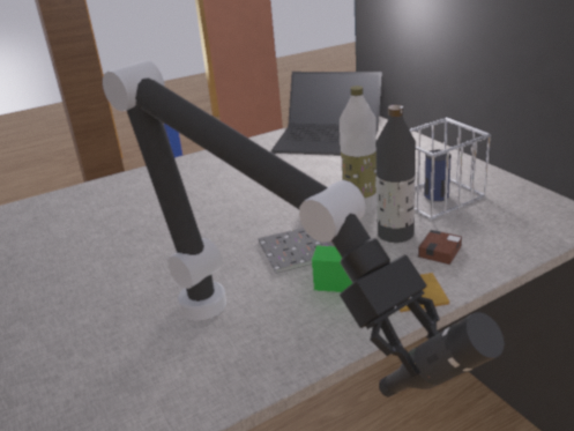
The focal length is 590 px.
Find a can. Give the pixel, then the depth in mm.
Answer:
[439,176], 1454 mm

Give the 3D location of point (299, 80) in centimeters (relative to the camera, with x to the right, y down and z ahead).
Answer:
(4.5, -46.3, 201.5)

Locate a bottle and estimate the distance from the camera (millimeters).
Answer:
[359,146], 1392 millimeters

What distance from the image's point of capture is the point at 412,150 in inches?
49.07

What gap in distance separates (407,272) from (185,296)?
499 millimetres

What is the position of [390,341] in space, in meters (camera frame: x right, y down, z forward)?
(0.145, 0.175, 0.819)

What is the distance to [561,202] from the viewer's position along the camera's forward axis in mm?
1435

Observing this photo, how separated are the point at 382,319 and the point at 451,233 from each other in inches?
21.66

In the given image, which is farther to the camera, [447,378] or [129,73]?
[129,73]

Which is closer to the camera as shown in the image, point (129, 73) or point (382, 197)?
point (129, 73)

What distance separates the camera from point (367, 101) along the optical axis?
1948mm

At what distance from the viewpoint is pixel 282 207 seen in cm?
154.0

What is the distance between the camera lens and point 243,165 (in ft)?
3.043

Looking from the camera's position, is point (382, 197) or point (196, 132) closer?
point (196, 132)

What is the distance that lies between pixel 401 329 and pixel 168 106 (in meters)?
0.571

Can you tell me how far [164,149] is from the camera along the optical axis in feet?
3.473

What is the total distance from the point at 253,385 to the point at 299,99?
121.6cm

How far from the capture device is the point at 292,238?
1381 millimetres

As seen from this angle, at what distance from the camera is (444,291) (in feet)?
3.807

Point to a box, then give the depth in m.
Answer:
(440, 246), 1.263 m
